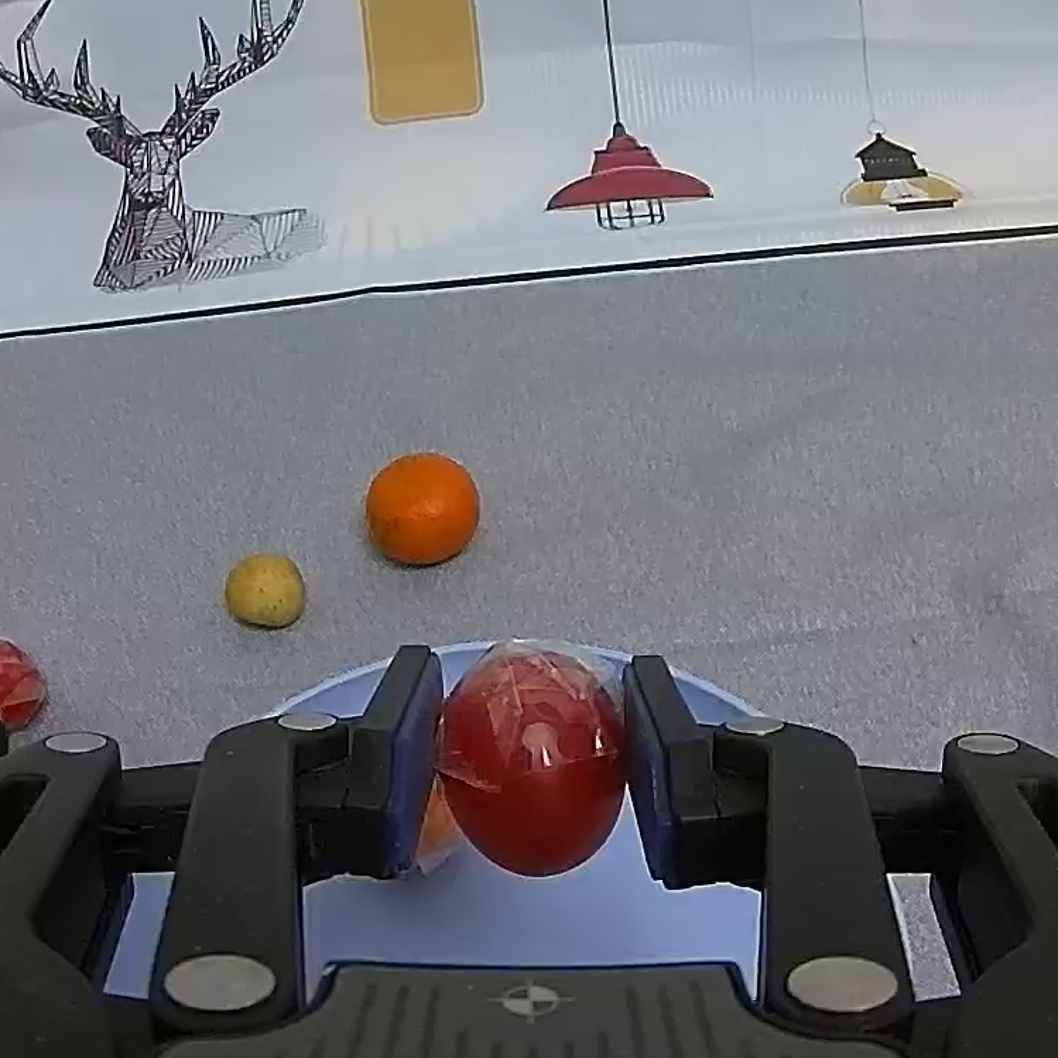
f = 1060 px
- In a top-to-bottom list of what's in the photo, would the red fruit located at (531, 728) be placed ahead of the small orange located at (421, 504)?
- no
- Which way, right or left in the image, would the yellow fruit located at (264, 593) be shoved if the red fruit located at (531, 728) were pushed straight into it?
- left
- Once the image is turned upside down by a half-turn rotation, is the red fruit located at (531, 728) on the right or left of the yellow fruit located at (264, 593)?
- left
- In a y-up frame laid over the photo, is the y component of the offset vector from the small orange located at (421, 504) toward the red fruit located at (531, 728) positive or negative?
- negative
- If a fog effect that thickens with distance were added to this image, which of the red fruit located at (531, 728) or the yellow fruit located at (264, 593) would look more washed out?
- the yellow fruit
